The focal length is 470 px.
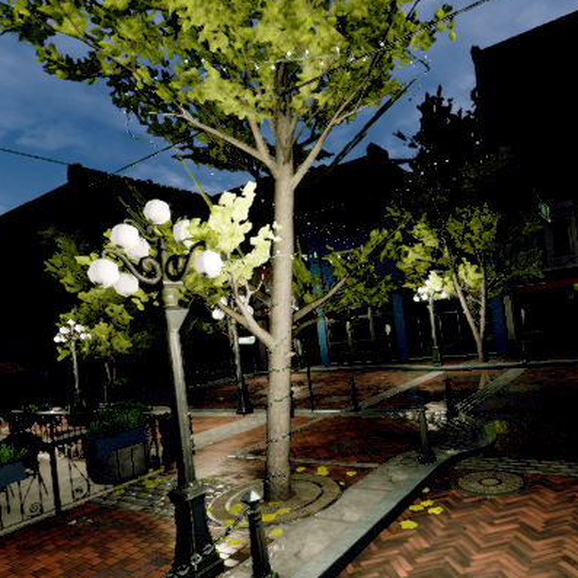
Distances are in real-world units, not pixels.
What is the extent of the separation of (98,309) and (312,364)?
1293 centimetres

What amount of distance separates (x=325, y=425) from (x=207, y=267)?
729 centimetres

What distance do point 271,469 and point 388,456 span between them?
7.76ft

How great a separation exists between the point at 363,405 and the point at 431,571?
9.04 metres

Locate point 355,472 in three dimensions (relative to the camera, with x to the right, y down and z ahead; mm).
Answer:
(1038, 2816, 6877)

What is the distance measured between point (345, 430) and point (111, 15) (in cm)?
808

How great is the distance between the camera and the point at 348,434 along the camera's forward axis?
934 centimetres

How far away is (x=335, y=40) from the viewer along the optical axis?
5.15m

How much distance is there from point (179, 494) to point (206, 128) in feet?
13.2

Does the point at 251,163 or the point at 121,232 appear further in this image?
the point at 251,163

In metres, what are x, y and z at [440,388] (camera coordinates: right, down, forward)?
(4.88, 3.21, 14.35)

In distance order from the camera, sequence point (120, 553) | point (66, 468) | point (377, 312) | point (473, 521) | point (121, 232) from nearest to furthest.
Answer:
point (121, 232)
point (473, 521)
point (120, 553)
point (66, 468)
point (377, 312)

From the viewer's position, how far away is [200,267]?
429 centimetres

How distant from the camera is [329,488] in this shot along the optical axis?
6333 mm

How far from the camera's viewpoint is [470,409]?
34.9 feet

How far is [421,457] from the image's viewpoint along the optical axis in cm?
685

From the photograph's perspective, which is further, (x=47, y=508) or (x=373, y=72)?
(x=47, y=508)

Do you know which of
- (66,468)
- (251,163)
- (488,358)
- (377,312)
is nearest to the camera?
(251,163)

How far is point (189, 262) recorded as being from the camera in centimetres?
453

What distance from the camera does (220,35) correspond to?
15.9 feet

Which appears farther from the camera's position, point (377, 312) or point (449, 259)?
point (377, 312)

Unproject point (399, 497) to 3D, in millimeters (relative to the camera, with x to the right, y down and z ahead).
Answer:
(1413, 2652, 5643)

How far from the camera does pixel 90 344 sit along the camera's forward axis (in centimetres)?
1989
